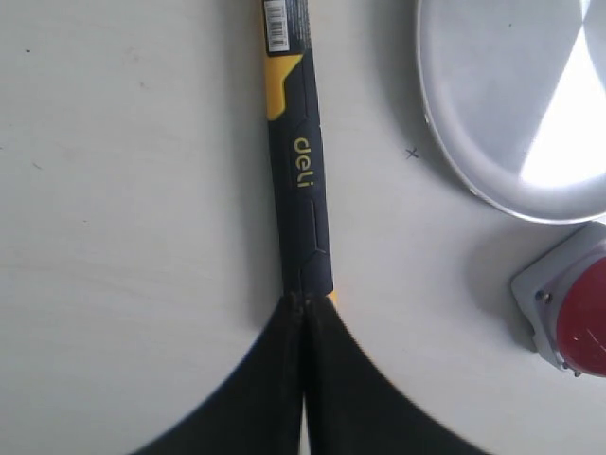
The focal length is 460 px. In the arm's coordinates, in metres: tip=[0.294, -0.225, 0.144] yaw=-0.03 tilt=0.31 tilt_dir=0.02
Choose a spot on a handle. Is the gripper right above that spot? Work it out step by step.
Handle: pixel (298, 171)
Where the gripper would land: (220, 172)
Offset right in the image ≈ 0.039 m
Offset up in the image ≈ 0.004 m
Image right, in the arm's axes = (cos(yaw), sin(yaw)) = (cos(-0.03), sin(-0.03)) = (1.000, -0.030)
Image up, in the arm's axes = (-sin(yaw), cos(yaw)) = (0.030, 1.000)
Move = offset right × image right + offset up × image up = 0.039 × (1.000, -0.030) + 0.004 × (0.030, 1.000) = (0.039, 0.003) m
New position = tip + move = (0.294, -0.225) + (0.039, 0.003) = (0.333, -0.222) m
Length of the move = √(0.039² + 0.003²) = 0.039 m
Lined up (within 0.02 m)? 0.039 ≥ 0.02, so no
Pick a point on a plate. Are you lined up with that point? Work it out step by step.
Plate: pixel (511, 103)
Where the gripper would land: (220, 172)
Offset right in the image ≈ 0.188 m
Offset up in the image ≈ 0.032 m
Image right, in the arm's axes = (cos(yaw), sin(yaw)) = (cos(-0.03), sin(-0.03)) = (1.000, -0.030)
Image up, in the arm's axes = (-sin(yaw), cos(yaw)) = (0.030, 1.000)
Move = offset right × image right + offset up × image up = 0.188 × (1.000, -0.030) + 0.032 × (0.030, 1.000) = (0.189, 0.026) m
New position = tip + move = (0.294, -0.225) + (0.189, 0.026) = (0.483, -0.199) m
Length of the move = √(0.189² + 0.026²) = 0.191 m
Lined up (within 0.02 m)? 0.191 ≥ 0.02, so no
